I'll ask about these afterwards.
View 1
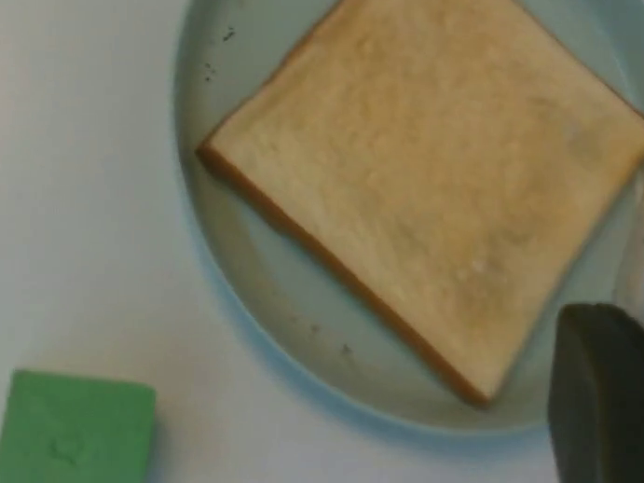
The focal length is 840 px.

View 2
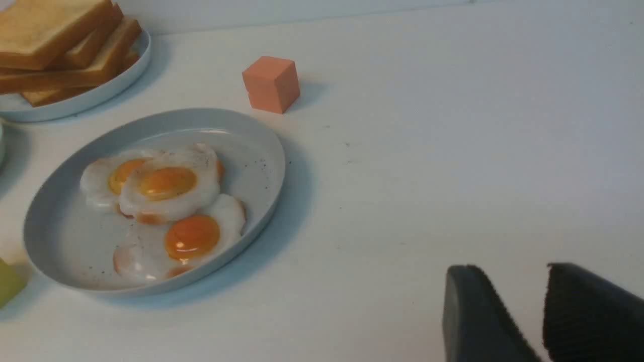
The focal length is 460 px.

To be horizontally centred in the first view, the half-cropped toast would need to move left.
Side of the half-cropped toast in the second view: left.
